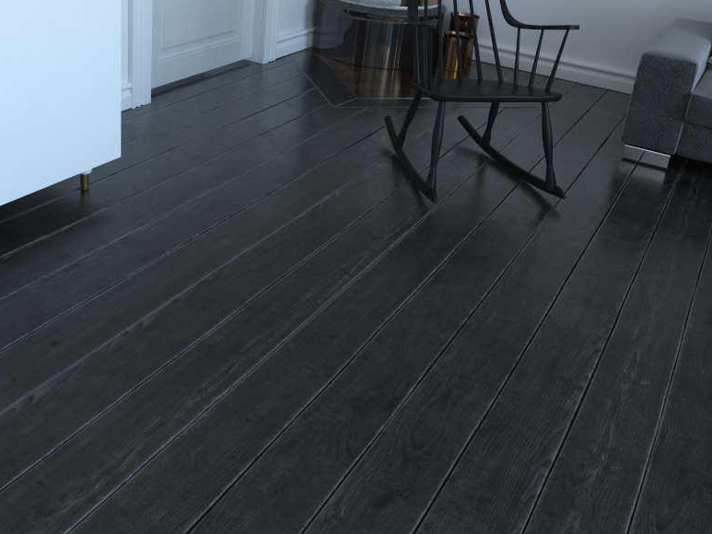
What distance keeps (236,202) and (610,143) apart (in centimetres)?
189

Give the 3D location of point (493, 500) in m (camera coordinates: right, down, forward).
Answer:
(0.27, 0.46, 1.73)

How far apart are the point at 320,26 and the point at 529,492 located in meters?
3.39

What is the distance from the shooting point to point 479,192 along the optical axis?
3.08 metres

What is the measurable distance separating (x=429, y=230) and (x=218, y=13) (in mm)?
1882

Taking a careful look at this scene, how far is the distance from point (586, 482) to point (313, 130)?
2072 mm

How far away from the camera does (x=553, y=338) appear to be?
7.43 ft

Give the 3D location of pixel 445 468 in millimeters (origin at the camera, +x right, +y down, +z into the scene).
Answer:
(184, 414, 1790)

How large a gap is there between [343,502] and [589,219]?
169cm

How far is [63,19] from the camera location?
7.41 ft

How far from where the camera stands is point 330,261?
249 centimetres

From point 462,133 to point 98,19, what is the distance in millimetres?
1800

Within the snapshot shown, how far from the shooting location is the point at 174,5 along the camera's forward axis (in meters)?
3.60

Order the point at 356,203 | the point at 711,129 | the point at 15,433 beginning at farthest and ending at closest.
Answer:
1. the point at 711,129
2. the point at 356,203
3. the point at 15,433

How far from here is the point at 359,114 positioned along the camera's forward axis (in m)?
3.72

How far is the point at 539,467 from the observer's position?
1827 millimetres

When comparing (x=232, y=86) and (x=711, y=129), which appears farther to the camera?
(x=232, y=86)

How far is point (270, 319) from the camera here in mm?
2187

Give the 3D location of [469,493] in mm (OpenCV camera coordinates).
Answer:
(226, 448, 1736)

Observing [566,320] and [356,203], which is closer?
[566,320]

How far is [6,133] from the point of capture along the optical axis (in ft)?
7.31

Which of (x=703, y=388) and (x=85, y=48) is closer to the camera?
(x=703, y=388)

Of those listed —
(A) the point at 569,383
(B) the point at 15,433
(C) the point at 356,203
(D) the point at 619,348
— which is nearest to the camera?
(B) the point at 15,433
